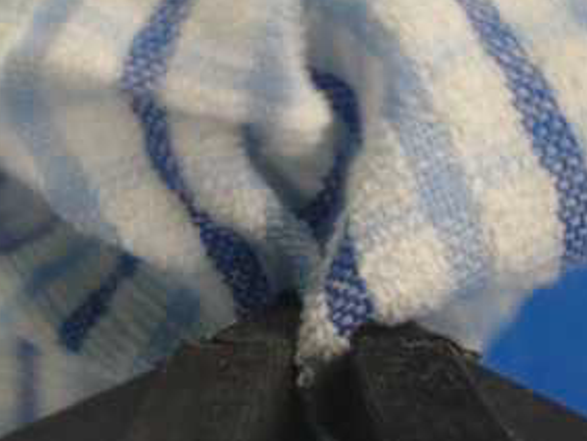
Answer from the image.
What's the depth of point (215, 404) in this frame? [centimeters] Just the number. 10.2
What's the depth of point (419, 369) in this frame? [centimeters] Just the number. 11.2
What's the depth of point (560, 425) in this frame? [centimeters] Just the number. 9.7
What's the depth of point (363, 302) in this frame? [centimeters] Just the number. 12.7
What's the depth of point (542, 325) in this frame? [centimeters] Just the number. 23.1
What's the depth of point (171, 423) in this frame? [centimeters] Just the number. 9.8
